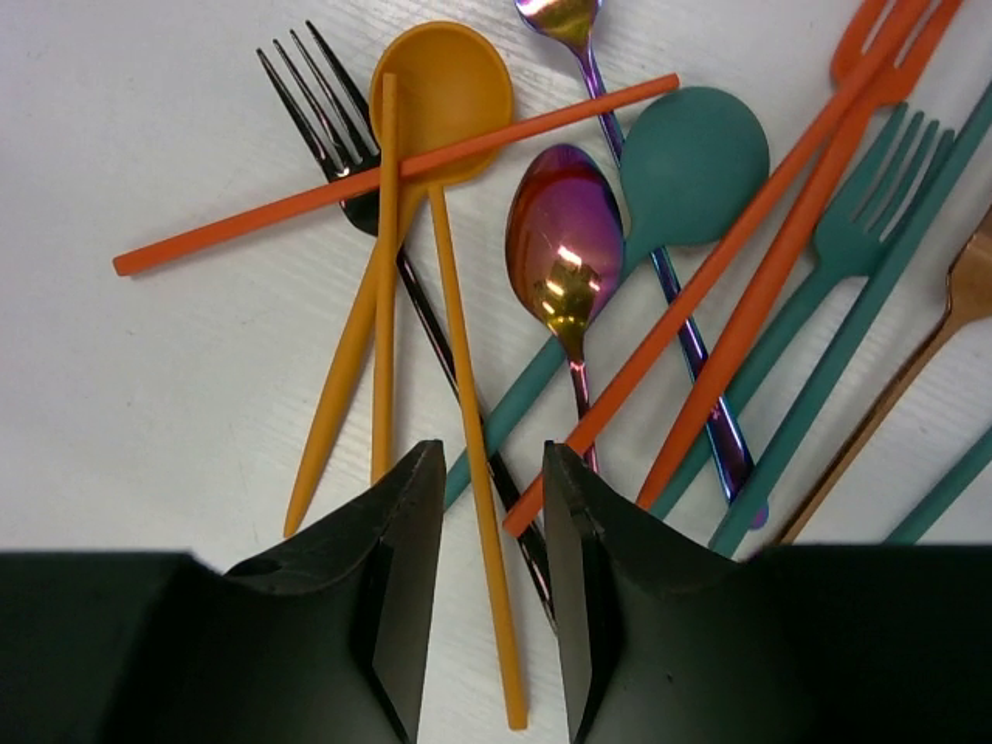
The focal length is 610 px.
### In this photo, which edge of the iridescent spoon near (563, 223) faces toward the gold fork near (969, 275): left or right?
[A] right [B] left
[A] right

### Would you need to add to the gold fork near (969, 275)'s x-coordinate to reach the centre's x?
[A] yes [B] no
[B] no

